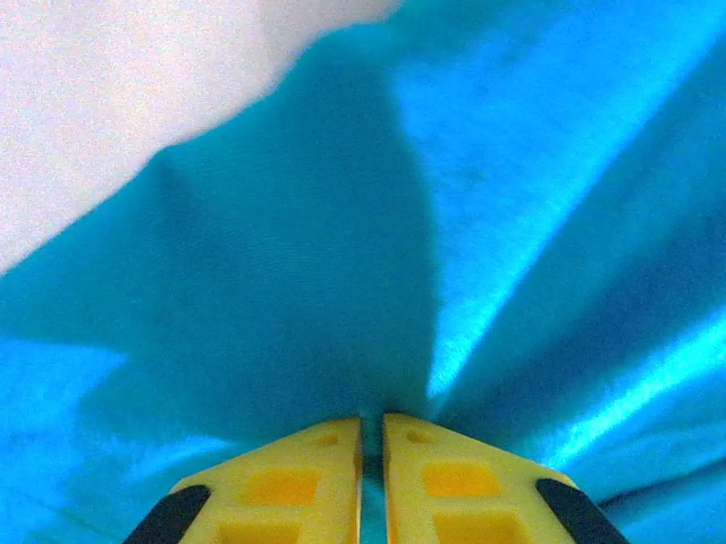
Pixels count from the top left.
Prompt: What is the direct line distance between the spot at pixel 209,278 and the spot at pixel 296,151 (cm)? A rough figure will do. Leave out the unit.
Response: 3

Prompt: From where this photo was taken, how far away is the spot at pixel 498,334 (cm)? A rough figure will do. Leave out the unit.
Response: 9

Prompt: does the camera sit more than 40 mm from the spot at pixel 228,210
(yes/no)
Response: yes

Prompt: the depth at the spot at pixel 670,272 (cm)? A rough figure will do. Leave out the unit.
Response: 8

